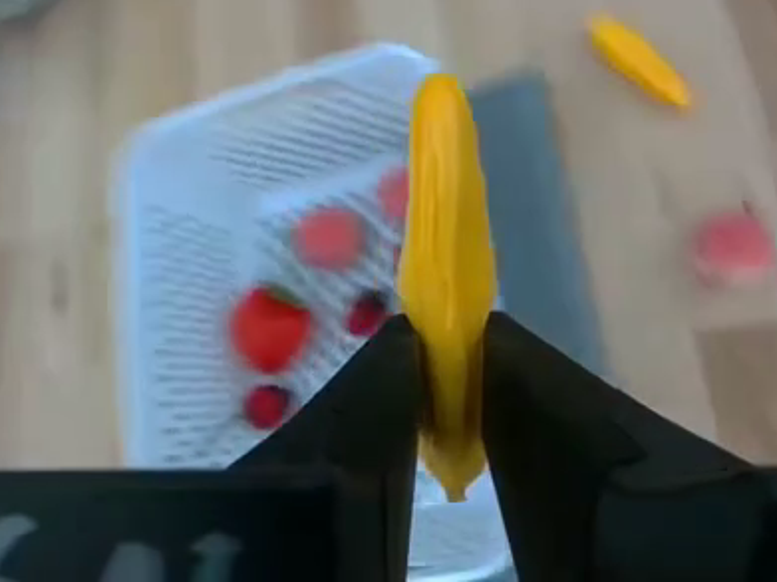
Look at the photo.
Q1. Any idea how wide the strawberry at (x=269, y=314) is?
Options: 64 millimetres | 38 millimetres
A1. 38 millimetres

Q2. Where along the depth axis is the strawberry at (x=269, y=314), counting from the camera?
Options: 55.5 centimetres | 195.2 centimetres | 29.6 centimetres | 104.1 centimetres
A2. 29.6 centimetres

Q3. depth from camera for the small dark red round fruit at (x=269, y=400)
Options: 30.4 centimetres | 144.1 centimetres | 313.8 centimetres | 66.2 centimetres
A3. 30.4 centimetres

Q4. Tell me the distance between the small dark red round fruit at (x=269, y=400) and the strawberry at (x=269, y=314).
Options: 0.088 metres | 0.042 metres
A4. 0.042 metres

